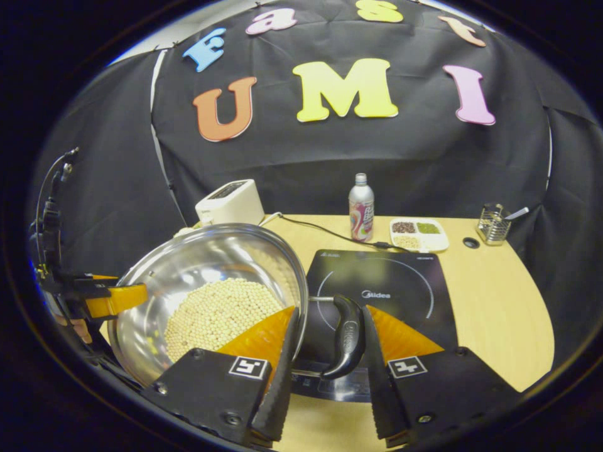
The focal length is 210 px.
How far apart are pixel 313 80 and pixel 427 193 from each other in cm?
66.7

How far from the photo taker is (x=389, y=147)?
620 mm

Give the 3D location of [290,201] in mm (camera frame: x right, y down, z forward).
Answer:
(-48, -116, 848)

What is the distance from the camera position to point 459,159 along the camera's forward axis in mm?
526

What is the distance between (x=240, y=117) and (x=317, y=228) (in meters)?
0.61

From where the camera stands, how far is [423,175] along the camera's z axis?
620 millimetres

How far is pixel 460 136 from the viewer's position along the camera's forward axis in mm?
479

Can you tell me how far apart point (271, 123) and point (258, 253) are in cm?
67.7

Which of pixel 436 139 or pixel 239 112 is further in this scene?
pixel 239 112

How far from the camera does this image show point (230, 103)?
667mm

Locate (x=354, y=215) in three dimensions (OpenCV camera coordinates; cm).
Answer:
(13.9, -3.1, 51.5)

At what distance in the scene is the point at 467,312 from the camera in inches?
9.61

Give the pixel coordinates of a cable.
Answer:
(325, 232)

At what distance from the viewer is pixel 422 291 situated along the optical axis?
0.29m

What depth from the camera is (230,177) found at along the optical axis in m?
0.85

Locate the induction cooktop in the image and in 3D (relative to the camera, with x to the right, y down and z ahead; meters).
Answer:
(387,295), at (0.146, 0.136, 0.305)

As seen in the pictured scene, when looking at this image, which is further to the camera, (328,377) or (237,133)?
(237,133)

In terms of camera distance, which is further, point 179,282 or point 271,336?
point 179,282

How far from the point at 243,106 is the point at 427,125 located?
0.71m

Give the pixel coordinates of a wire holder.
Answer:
(492, 222)
